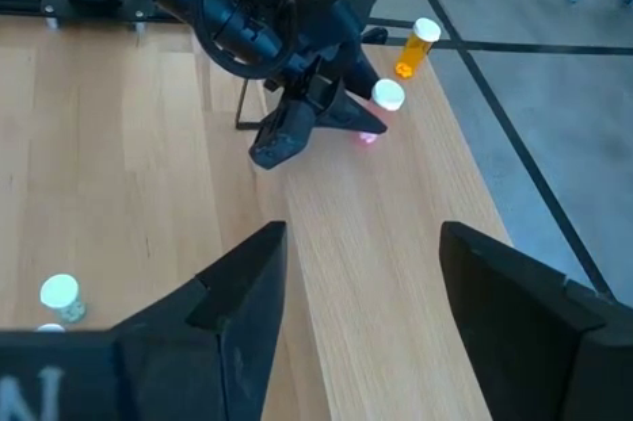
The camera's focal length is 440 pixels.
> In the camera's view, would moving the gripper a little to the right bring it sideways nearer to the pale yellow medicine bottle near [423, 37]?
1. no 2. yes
2
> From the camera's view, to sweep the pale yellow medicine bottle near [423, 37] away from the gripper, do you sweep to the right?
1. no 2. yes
2
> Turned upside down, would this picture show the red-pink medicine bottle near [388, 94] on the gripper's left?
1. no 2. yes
2
